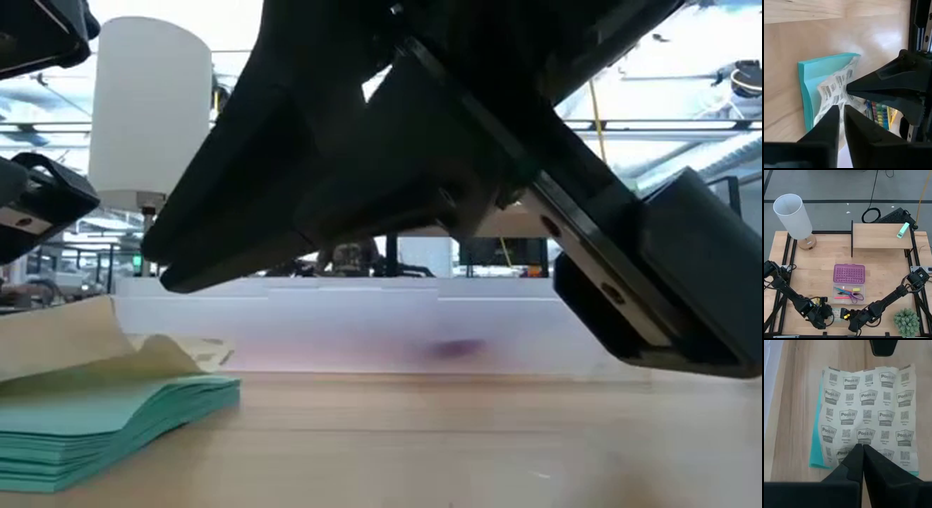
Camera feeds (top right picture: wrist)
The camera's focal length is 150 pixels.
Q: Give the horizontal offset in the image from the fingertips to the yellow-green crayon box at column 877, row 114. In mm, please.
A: 72 right
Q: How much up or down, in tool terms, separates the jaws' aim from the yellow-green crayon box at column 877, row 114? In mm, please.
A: 75 down
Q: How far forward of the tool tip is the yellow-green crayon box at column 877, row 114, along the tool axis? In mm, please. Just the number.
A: 116
